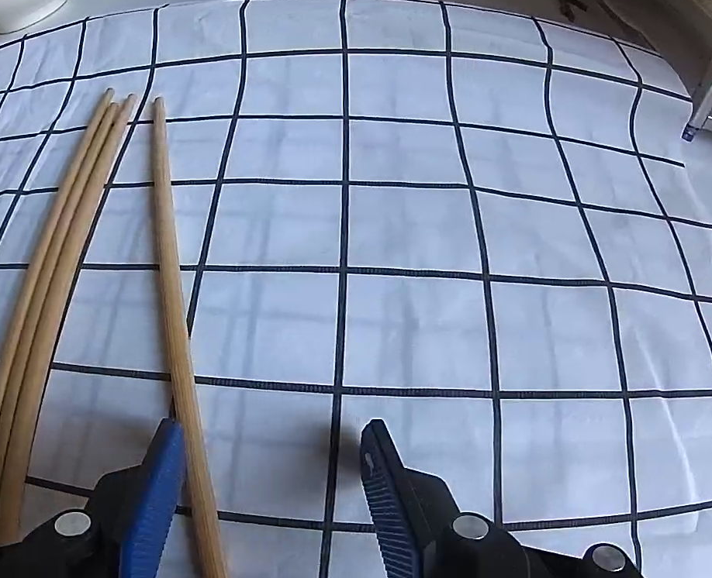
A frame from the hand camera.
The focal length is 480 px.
The camera is separated from point (277,535) by 4 inches.
The camera is separated from point (575,441) by 5 inches.
The camera is separated from point (284,552) by 4 inches.
The camera is separated from point (529,537) by 5 inches.
The camera is separated from point (603,173) by 7 inches.
The camera is separated from point (502,490) by 5 inches.
The direct distance between point (277,535) and point (603,173) works out to 7 inches.
